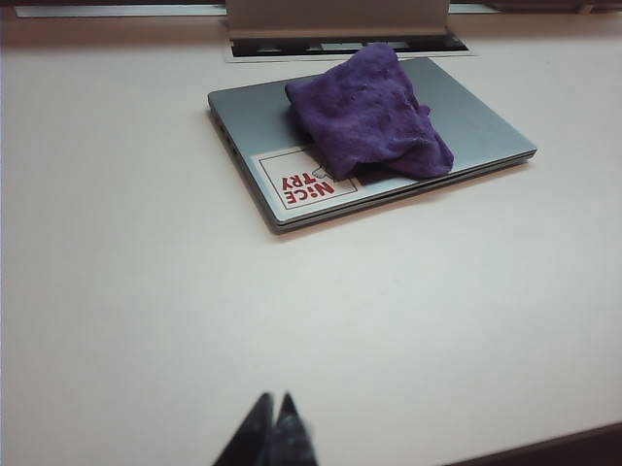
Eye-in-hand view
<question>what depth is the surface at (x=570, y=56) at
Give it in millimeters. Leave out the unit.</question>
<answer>730</answer>
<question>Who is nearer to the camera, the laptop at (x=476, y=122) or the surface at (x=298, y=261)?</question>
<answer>surface at (x=298, y=261)</answer>
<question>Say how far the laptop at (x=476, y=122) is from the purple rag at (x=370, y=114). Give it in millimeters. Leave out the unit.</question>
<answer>168</answer>
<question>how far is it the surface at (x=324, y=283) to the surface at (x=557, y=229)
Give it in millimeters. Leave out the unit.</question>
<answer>251</answer>
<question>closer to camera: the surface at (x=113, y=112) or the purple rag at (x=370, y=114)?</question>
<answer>purple rag at (x=370, y=114)</answer>
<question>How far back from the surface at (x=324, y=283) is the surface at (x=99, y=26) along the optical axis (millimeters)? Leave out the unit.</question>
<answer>297</answer>
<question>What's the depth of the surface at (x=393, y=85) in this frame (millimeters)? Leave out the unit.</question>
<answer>472</answer>
